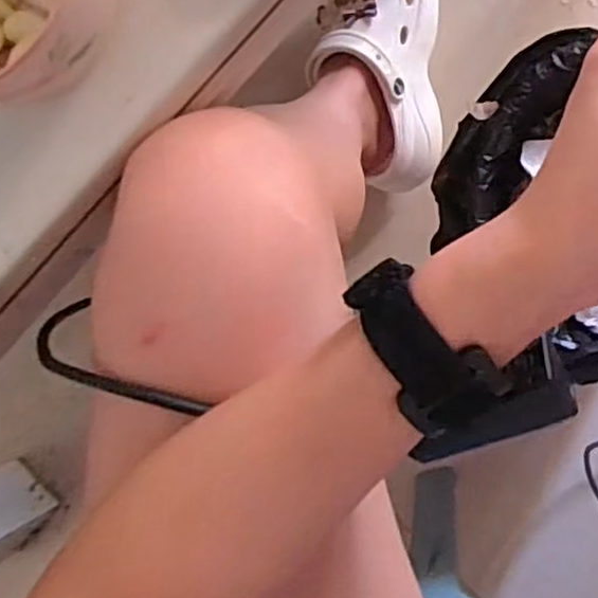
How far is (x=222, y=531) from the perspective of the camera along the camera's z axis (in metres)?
0.280

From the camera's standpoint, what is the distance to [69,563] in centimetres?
30.5

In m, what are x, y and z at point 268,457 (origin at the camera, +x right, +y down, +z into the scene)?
(-0.008, 0.051, 0.277)

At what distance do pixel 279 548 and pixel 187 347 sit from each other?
0.080m

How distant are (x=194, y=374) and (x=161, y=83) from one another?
12.3 cm

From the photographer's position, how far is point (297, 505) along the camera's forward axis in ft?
0.931

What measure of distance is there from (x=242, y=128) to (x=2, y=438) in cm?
71.1

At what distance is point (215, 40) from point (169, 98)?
0.033 meters

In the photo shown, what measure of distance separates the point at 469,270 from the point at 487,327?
0.021 metres

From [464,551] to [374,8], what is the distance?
1.725 ft

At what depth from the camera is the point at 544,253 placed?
0.754ft

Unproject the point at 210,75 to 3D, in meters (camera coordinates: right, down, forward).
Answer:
(-0.039, -0.101, 0.329)

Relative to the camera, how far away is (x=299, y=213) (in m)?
0.318

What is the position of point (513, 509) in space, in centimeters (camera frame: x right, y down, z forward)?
(21.6, 20.2, 76.3)

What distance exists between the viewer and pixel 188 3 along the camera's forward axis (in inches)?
12.32

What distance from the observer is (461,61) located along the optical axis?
2.341 ft

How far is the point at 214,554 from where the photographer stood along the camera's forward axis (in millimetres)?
280

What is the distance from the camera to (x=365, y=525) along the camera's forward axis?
15.42 inches
